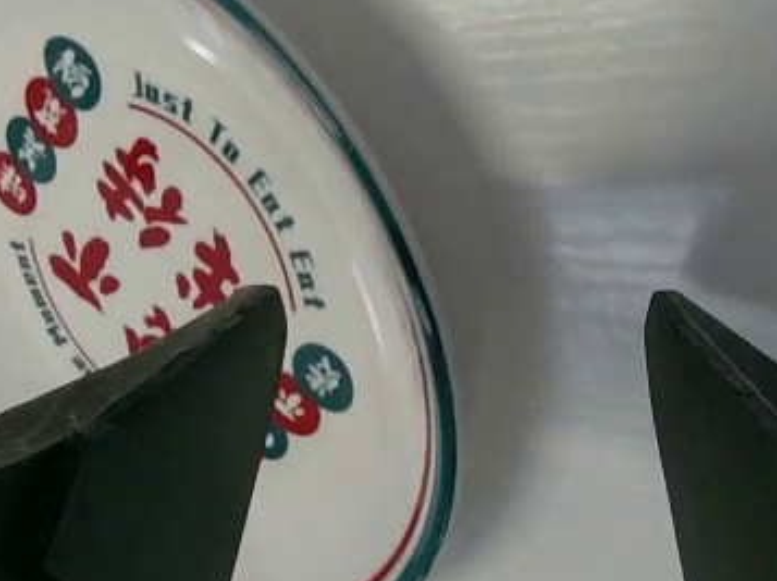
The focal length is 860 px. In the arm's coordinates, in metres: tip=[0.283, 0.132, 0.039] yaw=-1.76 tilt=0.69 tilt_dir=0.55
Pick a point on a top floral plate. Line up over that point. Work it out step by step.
Top floral plate: at (79, 146)
Spot straight below the gripper: (523, 258)
Gap right in the picture ≈ -0.116 m
Gap up in the picture ≈ 0.008 m
Picture right, in the arm's axes = (cos(yaw), sin(yaw)) = (cos(-1.76), sin(-1.76)) = (-0.188, -0.982)
Picture up, in the arm's axes = (-sin(yaw), cos(yaw)) = (0.982, -0.188)
Move = gap right * picture right + gap up * picture up = -0.116 * (-0.188, -0.982) + 0.008 * (0.982, -0.188) = (0.030, 0.112) m
New position = tip + move = (0.283, 0.132) + (0.030, 0.112) = (0.313, 0.244) m
Length of the move = sqrt(0.030^2 + 0.112^2) = 0.116 m
Lined up before moving (within 0.02 m)? 0.116 >= 0.02, so no
